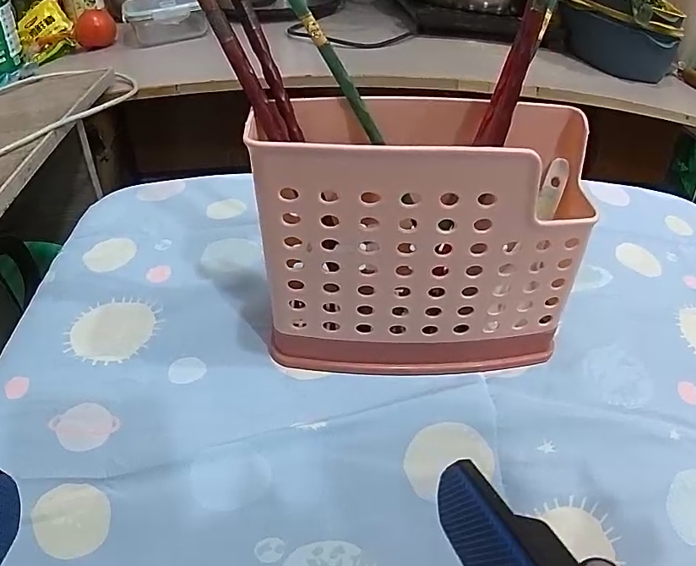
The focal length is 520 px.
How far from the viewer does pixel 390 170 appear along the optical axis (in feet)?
0.742

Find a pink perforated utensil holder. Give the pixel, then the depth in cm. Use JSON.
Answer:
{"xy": [422, 267], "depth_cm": 26.4}

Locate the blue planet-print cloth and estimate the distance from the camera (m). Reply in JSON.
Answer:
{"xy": [266, 470], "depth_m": 0.256}

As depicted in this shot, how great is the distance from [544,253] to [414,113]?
0.101 m

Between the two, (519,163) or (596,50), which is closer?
(519,163)

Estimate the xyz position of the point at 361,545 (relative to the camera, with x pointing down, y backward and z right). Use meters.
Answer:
(0.124, -0.228, 0.011)

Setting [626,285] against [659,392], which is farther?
[626,285]

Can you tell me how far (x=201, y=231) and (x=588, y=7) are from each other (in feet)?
2.351

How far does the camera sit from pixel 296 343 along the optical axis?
1.004ft

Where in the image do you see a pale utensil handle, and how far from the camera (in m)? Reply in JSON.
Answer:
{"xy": [553, 187], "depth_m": 0.296}

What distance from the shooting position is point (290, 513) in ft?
0.783

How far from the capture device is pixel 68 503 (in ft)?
0.747

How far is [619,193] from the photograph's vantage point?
49.1 centimetres

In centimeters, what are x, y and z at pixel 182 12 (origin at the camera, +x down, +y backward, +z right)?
(-43.8, -72.0, -24.0)

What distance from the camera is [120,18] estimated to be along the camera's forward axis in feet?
3.028

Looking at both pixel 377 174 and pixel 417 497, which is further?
pixel 417 497

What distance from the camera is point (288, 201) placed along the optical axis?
0.242 metres

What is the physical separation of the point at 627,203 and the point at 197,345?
43.8cm

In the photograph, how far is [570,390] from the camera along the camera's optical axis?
30.0cm

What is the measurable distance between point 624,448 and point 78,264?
16.50 inches
